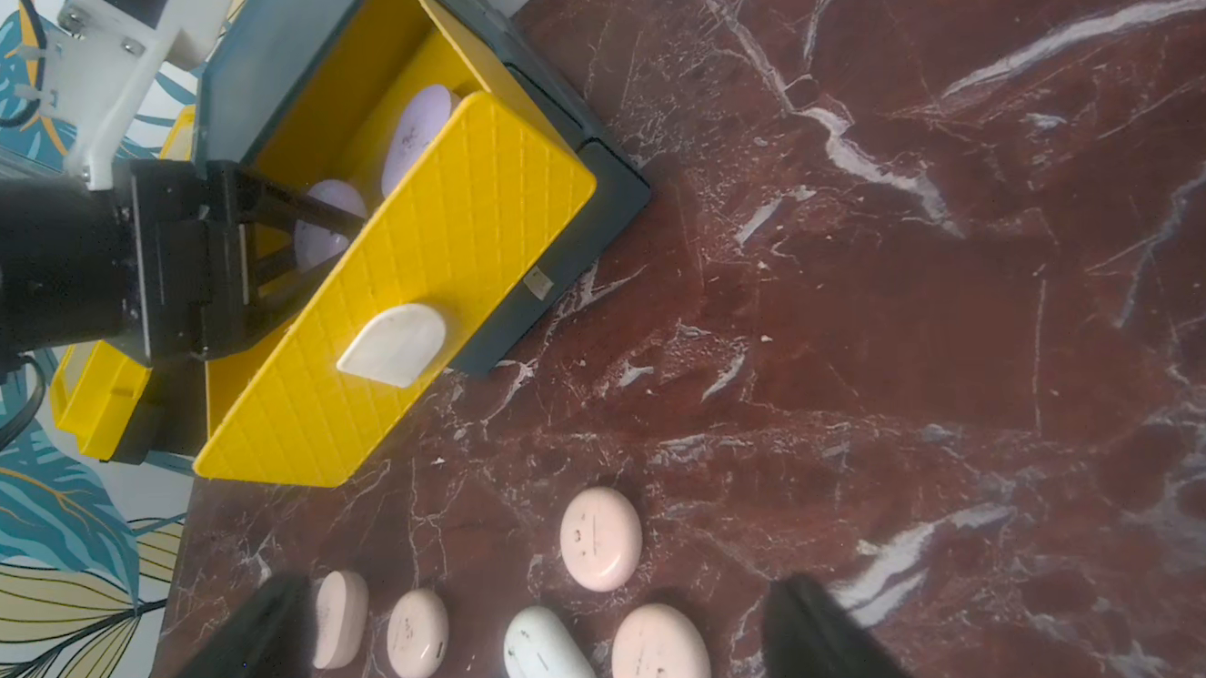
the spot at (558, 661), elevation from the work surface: 0.8 in.
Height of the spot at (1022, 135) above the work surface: 0.0 in.
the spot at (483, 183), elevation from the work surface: 7.4 in.
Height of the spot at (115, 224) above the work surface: 10.8 in.
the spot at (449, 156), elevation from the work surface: 8.1 in.
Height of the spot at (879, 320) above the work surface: 0.0 in.
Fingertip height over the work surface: 9.1 in.
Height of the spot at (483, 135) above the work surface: 7.9 in.
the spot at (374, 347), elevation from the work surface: 7.1 in.
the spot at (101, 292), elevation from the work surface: 10.6 in.
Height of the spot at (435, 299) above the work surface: 6.7 in.
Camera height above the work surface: 12.3 in.
